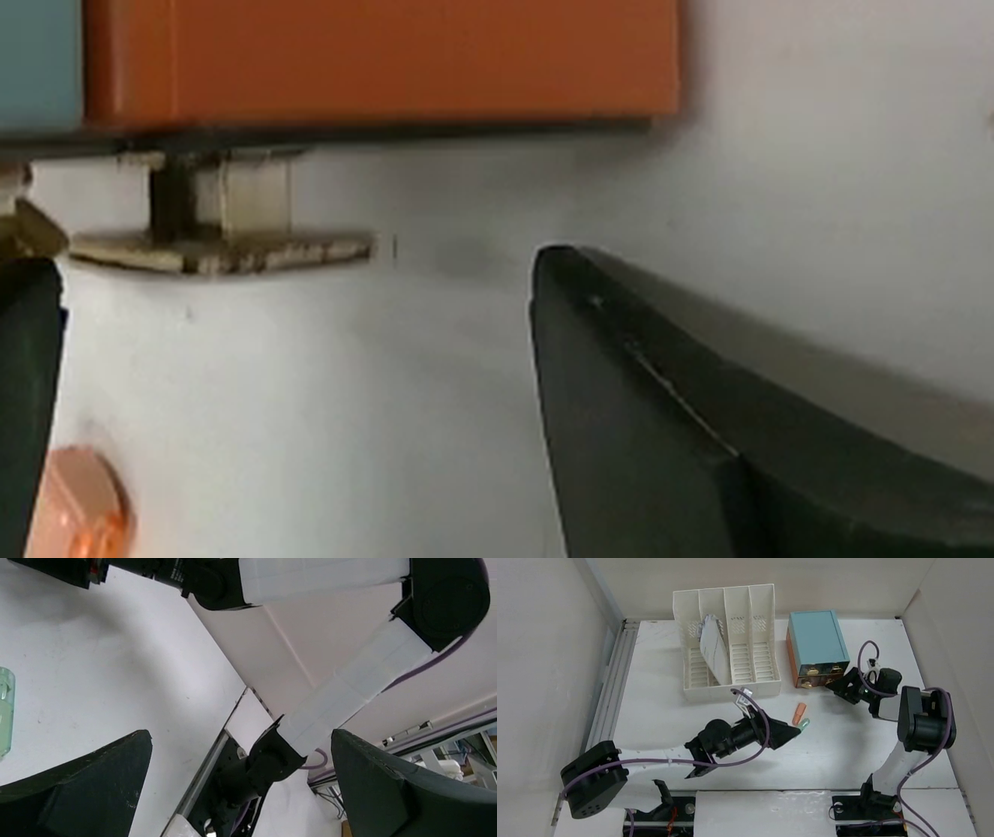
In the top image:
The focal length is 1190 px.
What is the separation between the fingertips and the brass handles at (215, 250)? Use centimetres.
1
